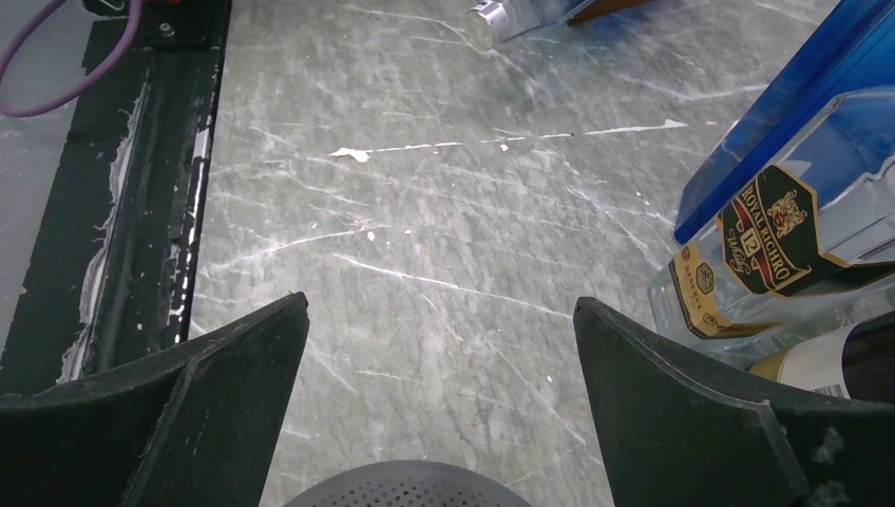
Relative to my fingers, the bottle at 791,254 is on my right.
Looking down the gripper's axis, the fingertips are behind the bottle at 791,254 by 51 mm.
